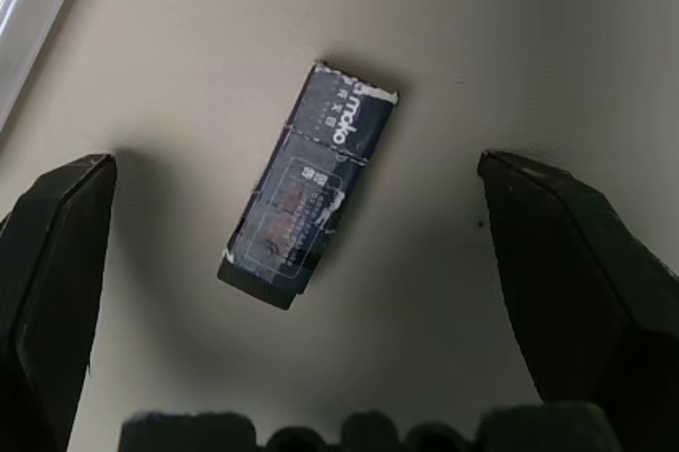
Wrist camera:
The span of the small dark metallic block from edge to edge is 1.6 cm.
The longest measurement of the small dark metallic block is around 4.3 cm.
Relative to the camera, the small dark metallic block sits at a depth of 11.0 cm.
